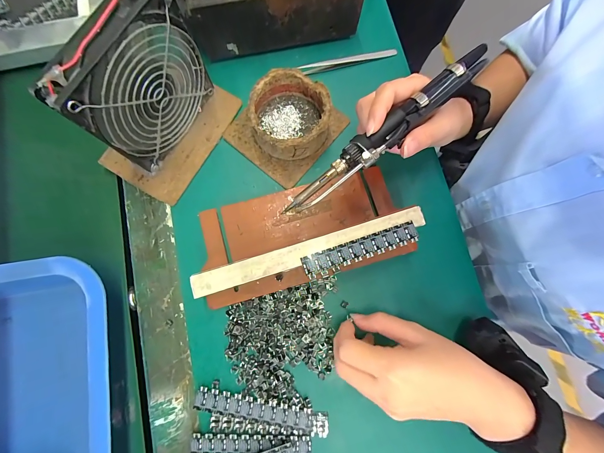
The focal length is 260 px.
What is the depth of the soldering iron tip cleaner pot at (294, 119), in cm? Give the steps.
Edges: (290, 68), (290, 160)
True span parallel to the image plane ≈ 9.8 cm
Span in the image = 160 − 68 = 92 px
Distance = focal length × true span / span in the image = 260 × 9.8 / 92 = 27.7 cm
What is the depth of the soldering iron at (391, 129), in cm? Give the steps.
Edges: (284, 213), (485, 58)
True span parallel to the image plane ≈ 20.4 cm
Span in the image = √((485 − 284)² + (213 − 58)²) = 254 px
Distance = focal length × true span / span in the image = 260 × 20.4 / 254 = 20.9 cm
